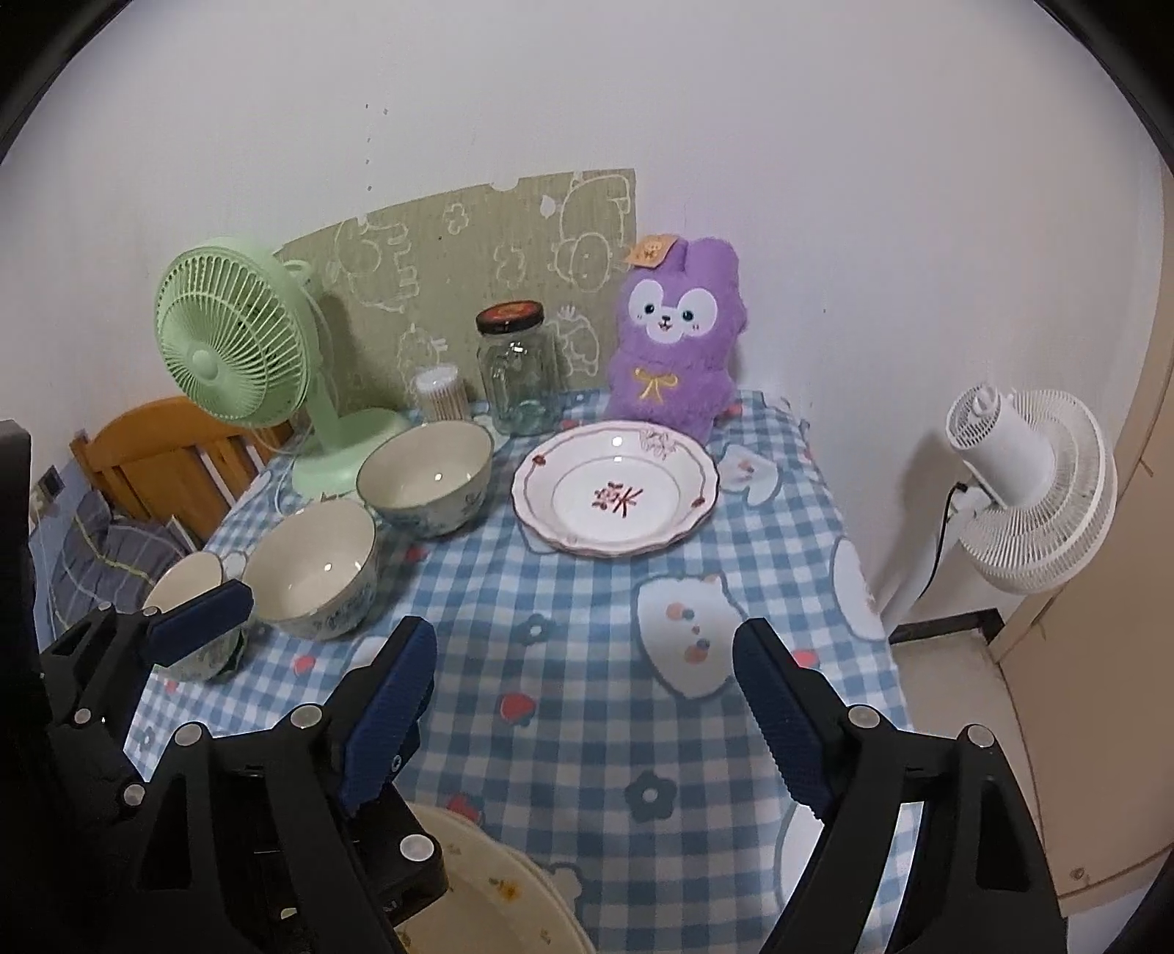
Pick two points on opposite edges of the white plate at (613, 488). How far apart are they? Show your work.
Actual size ≈ 17.2 cm
Edges: (512, 489), (717, 489)
Apparent size = 717 - 512 = 205 px
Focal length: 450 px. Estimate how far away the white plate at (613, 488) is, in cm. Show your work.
Distance from the camera = focal length × actual size / apparent size = 450 × 17.2 / 205 = 37.8 cm
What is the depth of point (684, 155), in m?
0.360
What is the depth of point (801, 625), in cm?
28.8
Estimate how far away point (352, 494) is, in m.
0.461
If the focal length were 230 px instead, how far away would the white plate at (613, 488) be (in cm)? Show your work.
Distance from the camera = focal length × actual size / apparent size = 230 × 17.2 / 205 = 19.3 cm
